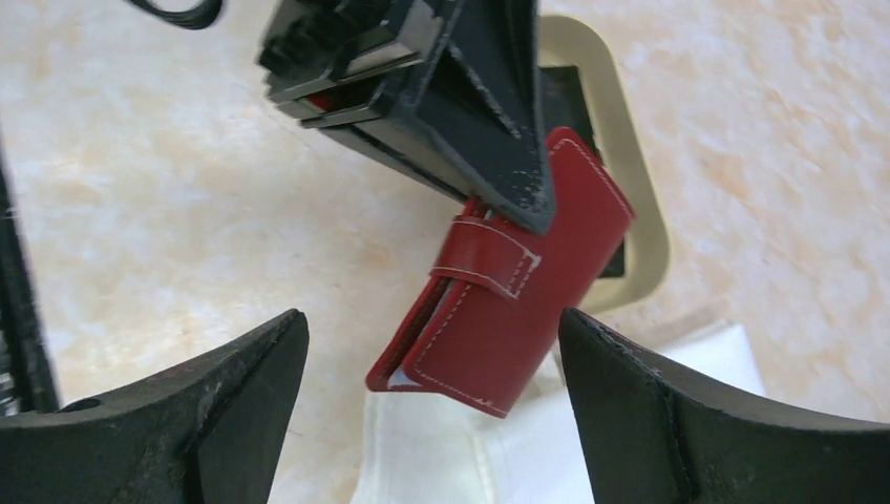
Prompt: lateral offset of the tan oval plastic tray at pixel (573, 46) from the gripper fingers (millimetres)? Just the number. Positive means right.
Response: +91

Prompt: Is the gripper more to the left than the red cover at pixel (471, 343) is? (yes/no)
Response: yes

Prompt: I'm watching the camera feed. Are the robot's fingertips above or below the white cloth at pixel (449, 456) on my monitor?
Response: above

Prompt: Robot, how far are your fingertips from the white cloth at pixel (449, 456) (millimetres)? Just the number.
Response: 138

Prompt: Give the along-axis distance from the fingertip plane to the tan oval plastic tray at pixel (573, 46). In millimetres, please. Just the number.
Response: 221

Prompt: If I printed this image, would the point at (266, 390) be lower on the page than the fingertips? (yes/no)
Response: yes

